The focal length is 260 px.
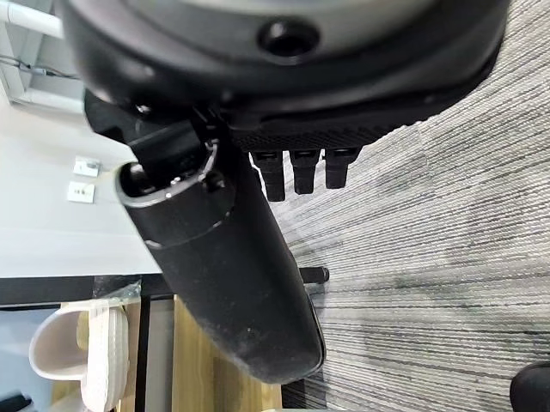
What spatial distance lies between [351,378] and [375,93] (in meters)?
0.790

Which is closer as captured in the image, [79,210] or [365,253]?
[365,253]

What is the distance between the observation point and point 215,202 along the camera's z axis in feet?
0.190

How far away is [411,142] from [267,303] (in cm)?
63.9

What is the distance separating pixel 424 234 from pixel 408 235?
34 millimetres

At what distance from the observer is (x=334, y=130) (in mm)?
63

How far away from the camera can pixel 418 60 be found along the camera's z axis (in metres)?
0.045

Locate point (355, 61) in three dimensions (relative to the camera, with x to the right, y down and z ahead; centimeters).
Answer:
(1.4, -2.6, 4.4)

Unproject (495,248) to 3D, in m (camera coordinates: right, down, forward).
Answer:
(0.392, 0.061, 0.458)

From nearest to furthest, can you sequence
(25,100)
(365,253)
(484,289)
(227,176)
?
(227,176) → (484,289) → (365,253) → (25,100)

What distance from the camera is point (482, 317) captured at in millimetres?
463

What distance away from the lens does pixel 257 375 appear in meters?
0.087

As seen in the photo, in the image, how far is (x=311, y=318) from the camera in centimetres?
9.2

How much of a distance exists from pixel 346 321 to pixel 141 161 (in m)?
0.741

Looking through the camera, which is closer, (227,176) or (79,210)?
(227,176)

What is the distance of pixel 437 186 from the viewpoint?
1.786ft

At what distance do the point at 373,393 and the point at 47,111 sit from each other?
1.688 metres

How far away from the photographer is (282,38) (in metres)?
0.041

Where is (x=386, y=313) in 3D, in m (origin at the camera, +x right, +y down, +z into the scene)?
(0.264, 0.235, 0.610)

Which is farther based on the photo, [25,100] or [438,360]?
[25,100]

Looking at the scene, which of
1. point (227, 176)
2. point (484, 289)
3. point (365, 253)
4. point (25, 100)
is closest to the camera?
point (227, 176)

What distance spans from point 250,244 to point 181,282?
0.020 m

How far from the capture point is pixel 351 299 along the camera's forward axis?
2.266ft
